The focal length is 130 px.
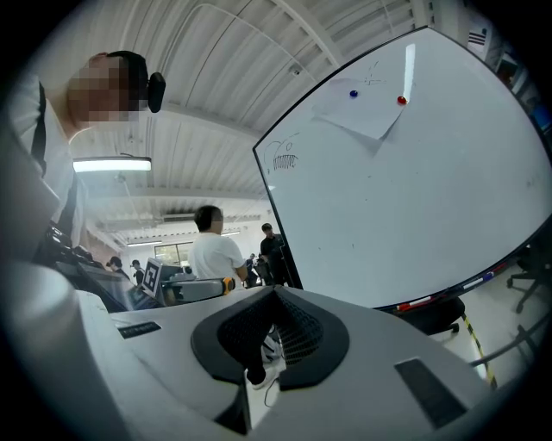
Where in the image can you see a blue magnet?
(352, 94)

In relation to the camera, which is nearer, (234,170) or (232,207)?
(234,170)

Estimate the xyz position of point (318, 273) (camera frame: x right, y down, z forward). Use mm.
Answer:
(166, 210, 475)

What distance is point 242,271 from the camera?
3.222 ft

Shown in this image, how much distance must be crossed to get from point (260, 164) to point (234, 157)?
201.5 cm

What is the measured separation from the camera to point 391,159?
29.6 cm

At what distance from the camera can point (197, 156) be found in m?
1.954

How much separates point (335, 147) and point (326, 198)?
19.0 cm

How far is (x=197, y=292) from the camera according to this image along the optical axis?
183mm

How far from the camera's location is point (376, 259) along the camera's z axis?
0.340m

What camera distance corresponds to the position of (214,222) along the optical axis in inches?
40.08

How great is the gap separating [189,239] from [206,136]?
5.063 meters

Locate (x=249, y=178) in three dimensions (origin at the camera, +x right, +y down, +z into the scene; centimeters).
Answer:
(-68.4, -106.2, 321.5)

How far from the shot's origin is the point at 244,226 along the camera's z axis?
17.386 ft

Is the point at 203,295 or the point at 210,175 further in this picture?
the point at 210,175

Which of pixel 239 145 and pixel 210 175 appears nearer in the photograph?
pixel 239 145

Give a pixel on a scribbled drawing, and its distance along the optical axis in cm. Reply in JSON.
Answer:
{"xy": [284, 160], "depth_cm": 56.6}

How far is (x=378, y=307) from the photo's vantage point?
0.324 m

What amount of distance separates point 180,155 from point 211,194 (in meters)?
1.393
